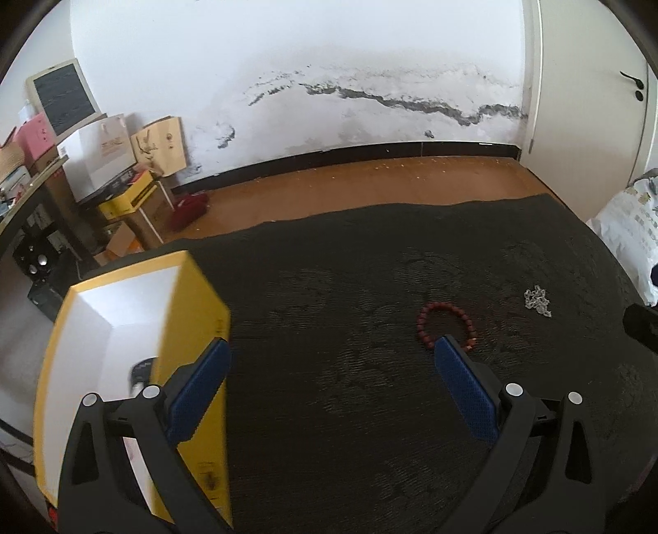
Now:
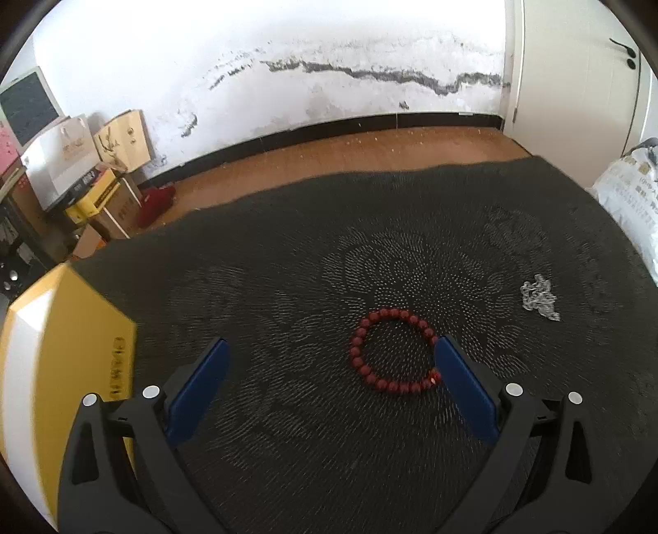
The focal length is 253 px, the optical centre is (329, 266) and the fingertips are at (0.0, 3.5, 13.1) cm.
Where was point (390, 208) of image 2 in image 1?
[436, 235]
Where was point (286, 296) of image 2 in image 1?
[369, 292]
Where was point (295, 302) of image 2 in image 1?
[376, 296]
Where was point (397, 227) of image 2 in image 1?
[441, 248]
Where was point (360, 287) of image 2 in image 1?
[419, 287]
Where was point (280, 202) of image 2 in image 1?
[351, 223]
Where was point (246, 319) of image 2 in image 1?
[337, 308]
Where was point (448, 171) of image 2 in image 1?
[475, 206]
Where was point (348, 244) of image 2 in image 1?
[409, 259]
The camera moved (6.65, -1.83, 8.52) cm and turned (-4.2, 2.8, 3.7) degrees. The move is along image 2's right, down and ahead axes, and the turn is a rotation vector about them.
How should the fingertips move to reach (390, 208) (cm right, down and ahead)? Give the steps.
Match in image 1: (436, 235)
Lens distortion: too large to triangulate
Depth ≈ 24.8 cm
Right of the camera ≈ 6.2 cm
Down from the camera ≈ -5.9 cm
Offset = (right, down, depth) - fingertips = (6.2, -5.9, 24.8) - (0.0, 3.5, 13.1) = (6.2, -9.4, 11.7) cm
Would the fingertips close on that exact spot? no
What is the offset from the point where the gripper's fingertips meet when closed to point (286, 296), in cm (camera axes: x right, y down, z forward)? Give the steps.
Match in image 1: (369, 292)
Lens distortion: small
Corrected for the turn = (369, 292) rotated by (4.2, -2.8, -3.7) degrees = (357, 271)
Parallax in x = 357 - 286 = 71 px
Pixels from centre = 357 - 329 = 28 px
Depth = (focal length × move right - pixels from centre × move ahead) / parallax = (253 × 6.65 - 28 × 8.52) / 71 = (1682.45 - 238.56) / 71 = 1443.89 / 71 = 20.3 cm
Right of the camera = (x - centre x) × depth / focal length = (286 - 329) × 20.3 / 253 = -3.5 cm
Down from the camera = (y - centre y) × depth / focal length = (296 - 266) × 20.3 / 253 = 2.4 cm
Offset = (right, down, depth) - fingertips = (-3.5, 2.4, 20.3) - (0.0, 3.5, 13.1) = (-3.5, -1.1, 7.2) cm
Would the fingertips close on that exact spot? no
